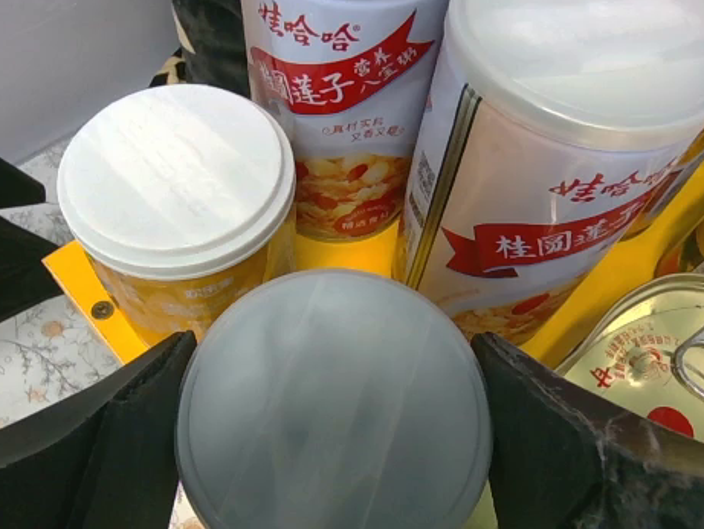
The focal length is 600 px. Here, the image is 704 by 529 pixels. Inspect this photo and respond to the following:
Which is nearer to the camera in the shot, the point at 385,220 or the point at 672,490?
the point at 672,490

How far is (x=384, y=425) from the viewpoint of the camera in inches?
4.58

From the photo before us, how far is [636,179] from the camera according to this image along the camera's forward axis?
0.14m

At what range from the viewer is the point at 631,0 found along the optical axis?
0.447 feet

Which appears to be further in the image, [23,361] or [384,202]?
[23,361]

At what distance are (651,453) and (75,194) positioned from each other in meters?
0.15

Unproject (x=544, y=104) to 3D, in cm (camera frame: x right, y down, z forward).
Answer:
(4.0, -3.3, 12.4)

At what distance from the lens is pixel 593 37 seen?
13.1 cm

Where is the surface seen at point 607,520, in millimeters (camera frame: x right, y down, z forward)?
(32, 32, 76)

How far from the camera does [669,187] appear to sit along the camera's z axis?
0.730 ft

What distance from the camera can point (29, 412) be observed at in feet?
1.77

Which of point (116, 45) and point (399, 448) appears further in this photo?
point (116, 45)

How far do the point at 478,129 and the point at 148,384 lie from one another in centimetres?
9.0

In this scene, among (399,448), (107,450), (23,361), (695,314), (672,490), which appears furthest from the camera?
(23,361)

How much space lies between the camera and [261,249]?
0.549ft

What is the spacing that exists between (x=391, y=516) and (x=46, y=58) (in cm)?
72.3

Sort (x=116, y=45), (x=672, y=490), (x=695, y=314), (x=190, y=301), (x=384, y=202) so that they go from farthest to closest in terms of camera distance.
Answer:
(x=116, y=45)
(x=384, y=202)
(x=695, y=314)
(x=190, y=301)
(x=672, y=490)

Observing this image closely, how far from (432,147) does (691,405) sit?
0.353 ft

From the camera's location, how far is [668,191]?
22.5cm

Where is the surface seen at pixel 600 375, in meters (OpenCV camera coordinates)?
(0.074, 0.033, 0.179)

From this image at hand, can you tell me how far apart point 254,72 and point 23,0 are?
558 mm

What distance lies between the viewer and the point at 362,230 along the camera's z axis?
0.779ft

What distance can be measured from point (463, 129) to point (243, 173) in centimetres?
6.1
